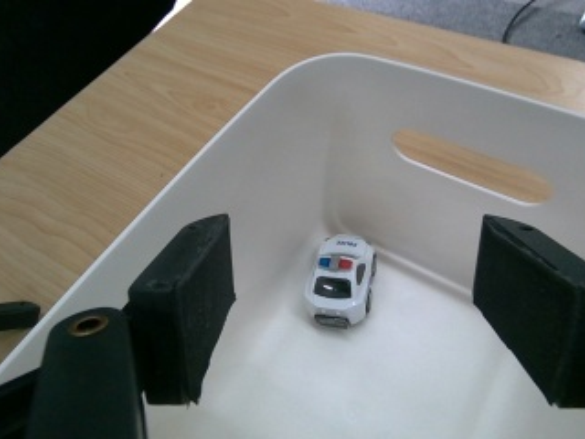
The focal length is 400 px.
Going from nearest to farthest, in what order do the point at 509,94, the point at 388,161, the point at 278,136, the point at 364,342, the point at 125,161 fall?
the point at 509,94 → the point at 278,136 → the point at 388,161 → the point at 364,342 → the point at 125,161

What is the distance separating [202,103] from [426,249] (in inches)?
10.90

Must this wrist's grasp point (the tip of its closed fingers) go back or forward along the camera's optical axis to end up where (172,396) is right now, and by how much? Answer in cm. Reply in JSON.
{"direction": "back", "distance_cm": 3.9}

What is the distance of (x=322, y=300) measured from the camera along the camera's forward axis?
0.810ft

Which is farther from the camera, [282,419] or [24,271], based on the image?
[24,271]

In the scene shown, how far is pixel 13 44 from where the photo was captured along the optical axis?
38.63 inches

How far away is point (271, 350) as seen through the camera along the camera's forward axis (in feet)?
0.863

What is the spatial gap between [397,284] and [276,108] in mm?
150

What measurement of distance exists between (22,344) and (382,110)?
0.579 ft

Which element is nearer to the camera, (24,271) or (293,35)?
(24,271)

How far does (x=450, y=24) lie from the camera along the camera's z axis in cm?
137.5

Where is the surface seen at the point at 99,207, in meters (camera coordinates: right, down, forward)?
(-0.172, -0.011, 0.366)

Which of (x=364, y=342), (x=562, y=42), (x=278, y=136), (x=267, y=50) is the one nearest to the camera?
(x=278, y=136)

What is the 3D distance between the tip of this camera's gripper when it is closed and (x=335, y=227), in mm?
184

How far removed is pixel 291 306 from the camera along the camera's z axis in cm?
27.7

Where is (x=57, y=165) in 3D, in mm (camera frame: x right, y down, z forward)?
(-230, -53, 404)

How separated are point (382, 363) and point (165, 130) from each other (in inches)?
11.82

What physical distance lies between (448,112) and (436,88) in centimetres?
1.3

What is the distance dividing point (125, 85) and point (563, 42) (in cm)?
139.1

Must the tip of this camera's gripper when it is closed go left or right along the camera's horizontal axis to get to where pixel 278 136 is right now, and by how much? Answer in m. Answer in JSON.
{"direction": "left", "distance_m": 0.023}

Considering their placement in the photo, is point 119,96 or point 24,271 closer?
point 24,271

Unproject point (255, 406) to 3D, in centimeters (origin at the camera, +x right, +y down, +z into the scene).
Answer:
(-2.3, 11.6, 24.6)

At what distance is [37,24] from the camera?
991 millimetres

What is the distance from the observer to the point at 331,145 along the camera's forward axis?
0.765 feet

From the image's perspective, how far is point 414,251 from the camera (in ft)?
0.887

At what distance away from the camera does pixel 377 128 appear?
213mm

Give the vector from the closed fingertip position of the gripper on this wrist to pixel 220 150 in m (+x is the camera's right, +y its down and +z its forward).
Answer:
(-0.048, -0.038, 0.065)
